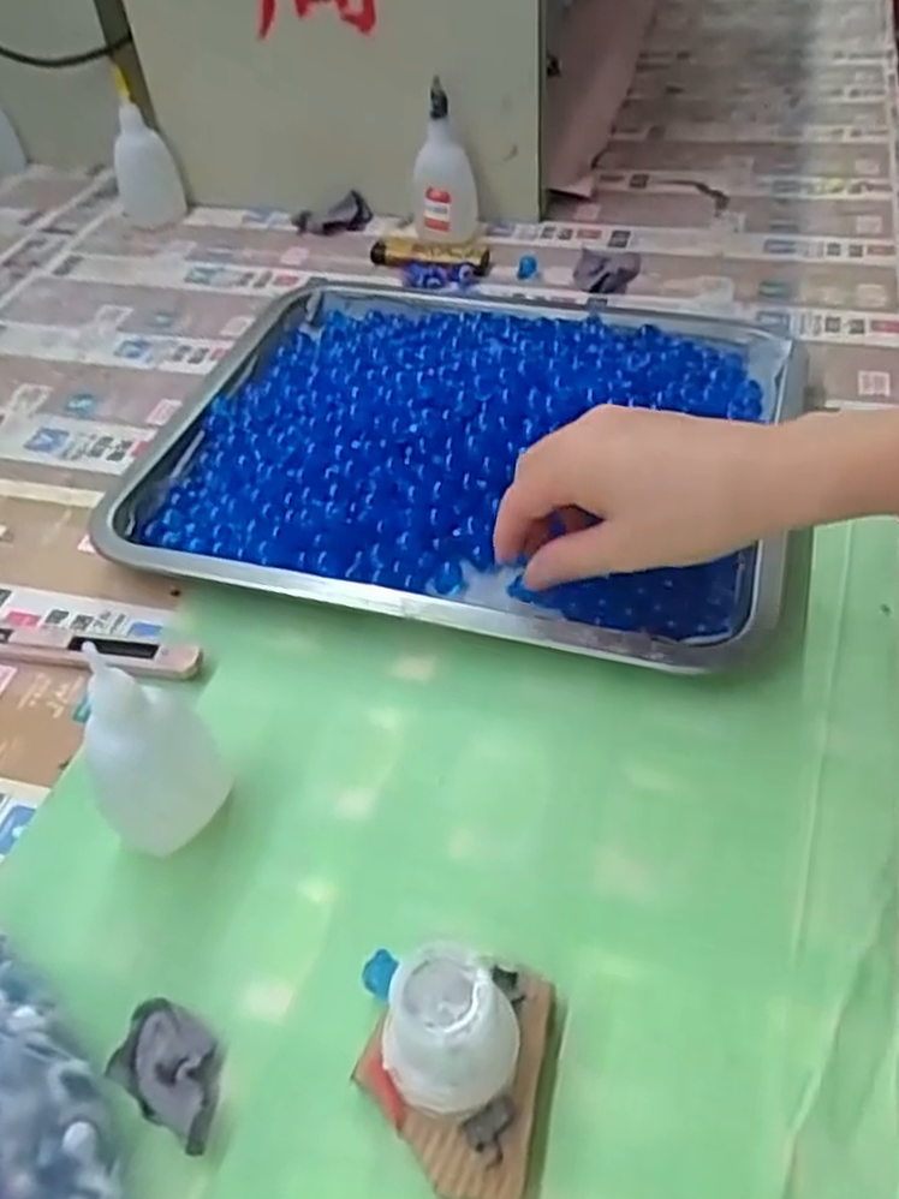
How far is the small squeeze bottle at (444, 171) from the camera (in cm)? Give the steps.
Opposite edges: (438, 77), (448, 244)
Real size ≈ 11.2 cm
Apparent size = √((448 - 438)² + (244 - 77)²) = 167 px
Focal length ≈ 930 px
Depth = focal length × real size / apparent size = 930 × 11.2 / 167 = 62.4 cm
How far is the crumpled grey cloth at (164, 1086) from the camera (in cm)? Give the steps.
Opposite edges: (108, 1060), (206, 1145)
Real size ≈ 3.9 cm
Apparent size = √((206 - 108)² + (1145 - 1060)²) = 130 px
Depth = focal length × real size / apparent size = 930 × 3.9 / 130 = 27.9 cm
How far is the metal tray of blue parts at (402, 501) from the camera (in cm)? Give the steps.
Opposite edges: (104, 496), (781, 609)
Real size ≈ 34.5 cm
Apparent size = √((781 - 104)² + (609 - 496)²) = 686 px
Depth = focal length × real size / apparent size = 930 × 34.5 / 686 = 46.8 cm
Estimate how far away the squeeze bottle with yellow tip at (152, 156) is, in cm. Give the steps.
Opposite edges: (114, 64), (155, 229)
Real size ≈ 12.7 cm
Apparent size = √((155 - 114)² + (229 - 64)²) = 170 px
Depth = focal length × real size / apparent size = 930 × 12.7 / 170 = 69.5 cm
